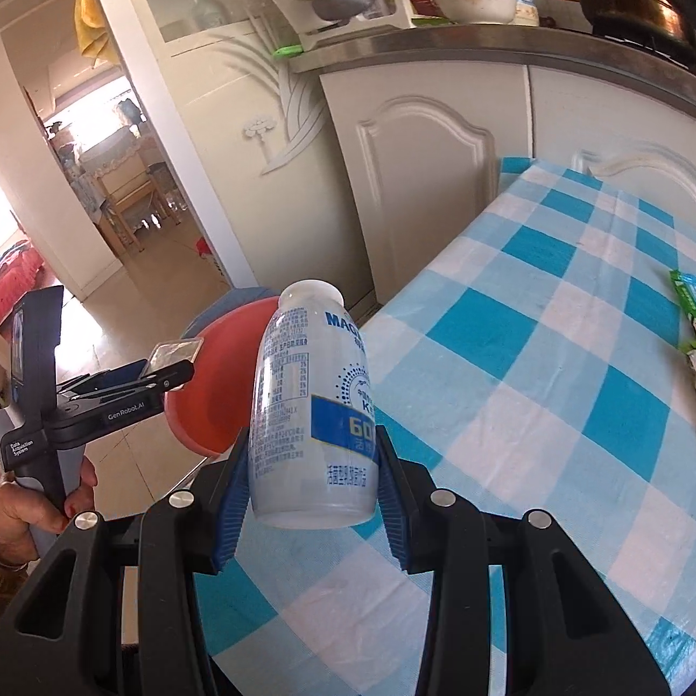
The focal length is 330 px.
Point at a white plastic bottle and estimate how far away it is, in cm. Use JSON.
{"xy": [310, 416], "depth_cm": 9.6}
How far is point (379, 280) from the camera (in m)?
0.857
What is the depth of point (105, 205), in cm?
188.6
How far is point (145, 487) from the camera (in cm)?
88.0
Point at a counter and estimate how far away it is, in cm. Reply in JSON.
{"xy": [556, 373], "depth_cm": 15.5}
